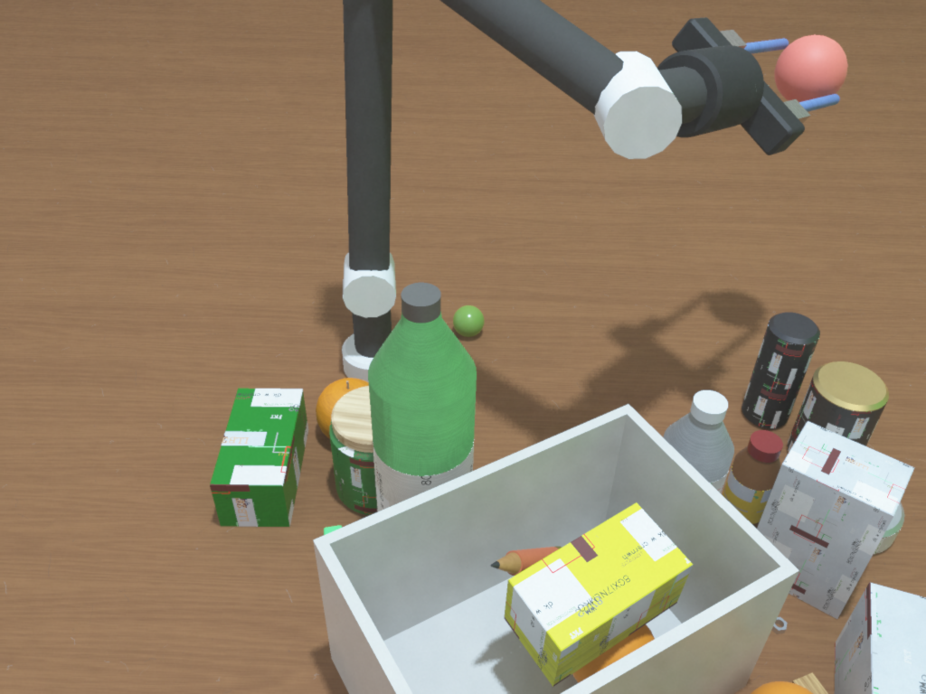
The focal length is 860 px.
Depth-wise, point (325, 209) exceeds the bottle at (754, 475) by 504 millimeters.
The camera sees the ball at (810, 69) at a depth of 814 millimeters.
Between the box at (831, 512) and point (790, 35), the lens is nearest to the box at (831, 512).
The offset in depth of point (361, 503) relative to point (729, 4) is -1195 millimeters.
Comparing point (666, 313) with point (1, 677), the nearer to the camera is point (1, 677).
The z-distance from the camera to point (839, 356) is 1076 millimeters.
